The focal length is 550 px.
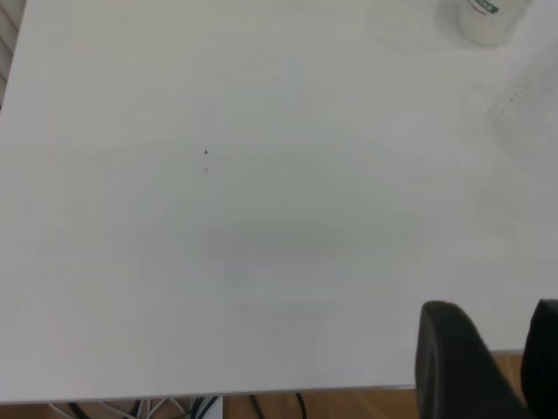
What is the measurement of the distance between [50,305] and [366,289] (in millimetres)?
282

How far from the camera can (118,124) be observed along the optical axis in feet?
1.903

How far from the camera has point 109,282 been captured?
0.503 meters

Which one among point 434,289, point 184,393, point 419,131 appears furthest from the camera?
point 419,131

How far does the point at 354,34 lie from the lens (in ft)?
2.054

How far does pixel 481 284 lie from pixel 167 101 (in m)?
0.365

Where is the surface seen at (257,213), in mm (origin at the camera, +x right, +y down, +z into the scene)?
(-21, 4, 530)

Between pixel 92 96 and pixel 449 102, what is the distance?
1.244 feet

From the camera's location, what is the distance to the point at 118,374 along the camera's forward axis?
1.531ft

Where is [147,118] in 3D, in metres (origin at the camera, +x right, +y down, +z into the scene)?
(-0.138, -0.095, 0.582)

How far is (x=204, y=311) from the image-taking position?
48.8 cm

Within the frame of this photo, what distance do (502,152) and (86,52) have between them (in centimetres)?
46.0

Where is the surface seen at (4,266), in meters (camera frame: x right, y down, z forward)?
(-0.253, 0.052, 0.512)

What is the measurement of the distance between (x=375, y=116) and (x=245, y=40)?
174 millimetres

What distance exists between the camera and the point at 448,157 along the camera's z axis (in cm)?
55.2

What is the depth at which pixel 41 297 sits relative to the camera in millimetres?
498

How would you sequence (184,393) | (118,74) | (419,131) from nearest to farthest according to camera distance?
(184,393), (419,131), (118,74)

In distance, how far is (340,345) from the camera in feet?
1.548

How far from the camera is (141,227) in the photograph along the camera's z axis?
0.526 meters

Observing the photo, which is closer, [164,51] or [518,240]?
[518,240]

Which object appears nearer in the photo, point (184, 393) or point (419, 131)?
point (184, 393)

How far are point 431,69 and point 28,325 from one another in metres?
0.475
